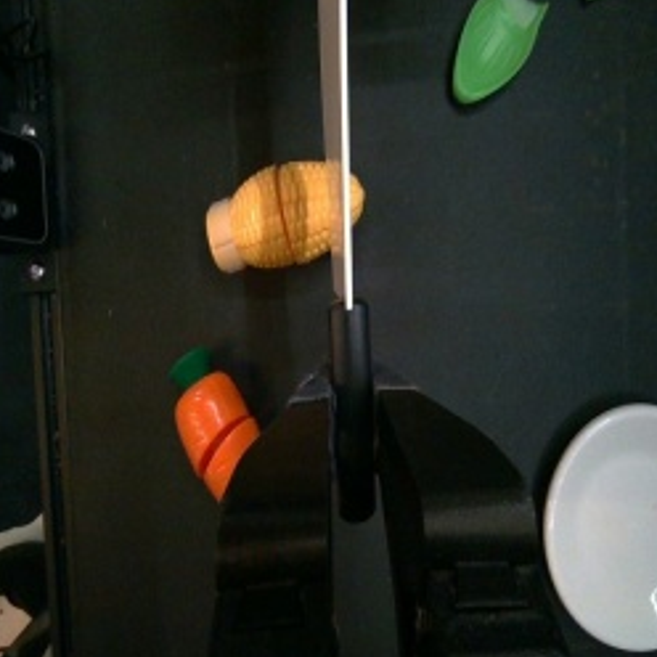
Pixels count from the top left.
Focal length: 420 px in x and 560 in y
**Based on this photo, what's the distance between the point at column 340, row 406 and the handle at column 345, row 351? Round it. Reply in plain English.**
Around 1 cm.

**How far off is the point at column 605, row 475 from whoever took this picture? Round it. Reply in plain English.**
22 cm.

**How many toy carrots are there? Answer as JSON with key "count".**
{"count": 1}

**Would you say the point at column 258, row 149 or the handle at column 345, row 351 is farther from the camera? Reply in plain English.**
The point at column 258, row 149, I'd say.

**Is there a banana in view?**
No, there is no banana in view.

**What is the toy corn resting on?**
The black surface

